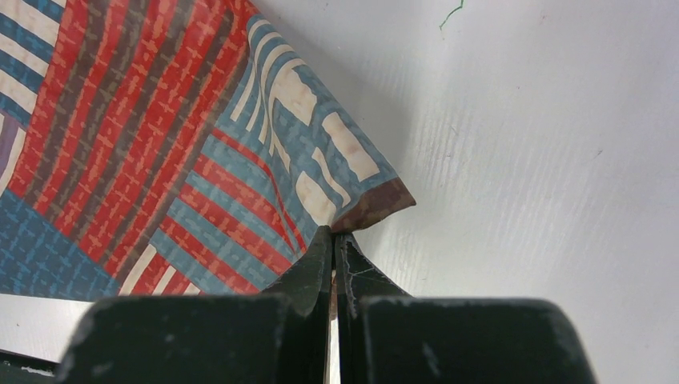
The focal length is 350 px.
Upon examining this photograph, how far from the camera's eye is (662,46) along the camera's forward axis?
0.162 meters

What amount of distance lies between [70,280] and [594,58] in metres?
0.342

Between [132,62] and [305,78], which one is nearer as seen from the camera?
[305,78]

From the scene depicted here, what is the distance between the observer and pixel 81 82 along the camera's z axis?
0.667 feet

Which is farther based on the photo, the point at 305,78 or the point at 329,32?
the point at 329,32

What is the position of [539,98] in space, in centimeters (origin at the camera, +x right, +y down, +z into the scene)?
(10.4, -4.9, 17.7)

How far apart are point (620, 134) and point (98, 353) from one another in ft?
0.743

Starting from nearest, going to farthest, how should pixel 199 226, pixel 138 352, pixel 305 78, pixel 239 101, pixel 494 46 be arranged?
pixel 138 352, pixel 305 78, pixel 494 46, pixel 239 101, pixel 199 226

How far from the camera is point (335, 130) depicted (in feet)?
0.456

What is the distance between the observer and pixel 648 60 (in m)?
0.164

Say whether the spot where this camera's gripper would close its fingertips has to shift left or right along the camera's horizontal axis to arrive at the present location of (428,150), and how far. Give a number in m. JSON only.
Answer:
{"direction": "right", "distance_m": 0.052}

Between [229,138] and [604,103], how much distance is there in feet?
0.654

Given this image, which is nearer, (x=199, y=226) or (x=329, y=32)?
(x=329, y=32)

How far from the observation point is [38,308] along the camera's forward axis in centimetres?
27.9

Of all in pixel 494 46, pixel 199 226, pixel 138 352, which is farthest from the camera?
pixel 199 226

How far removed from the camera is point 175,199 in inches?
8.39

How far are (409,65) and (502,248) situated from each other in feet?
0.394

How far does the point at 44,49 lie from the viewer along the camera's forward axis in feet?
0.658

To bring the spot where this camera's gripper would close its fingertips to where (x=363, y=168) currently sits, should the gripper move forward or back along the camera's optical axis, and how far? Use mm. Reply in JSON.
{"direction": "back", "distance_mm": 18}

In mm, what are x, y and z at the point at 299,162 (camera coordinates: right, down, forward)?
(-17, -14, 152)

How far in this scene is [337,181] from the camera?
138 millimetres

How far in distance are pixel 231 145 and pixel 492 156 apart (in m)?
0.147

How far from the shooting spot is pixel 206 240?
215 mm

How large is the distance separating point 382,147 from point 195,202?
118mm

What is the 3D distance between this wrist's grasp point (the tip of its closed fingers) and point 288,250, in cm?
6.6

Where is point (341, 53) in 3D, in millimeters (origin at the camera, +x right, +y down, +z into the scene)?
(2, -74, 182)

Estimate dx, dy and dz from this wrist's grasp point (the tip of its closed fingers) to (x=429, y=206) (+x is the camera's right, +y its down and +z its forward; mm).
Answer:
(56, -9, 54)
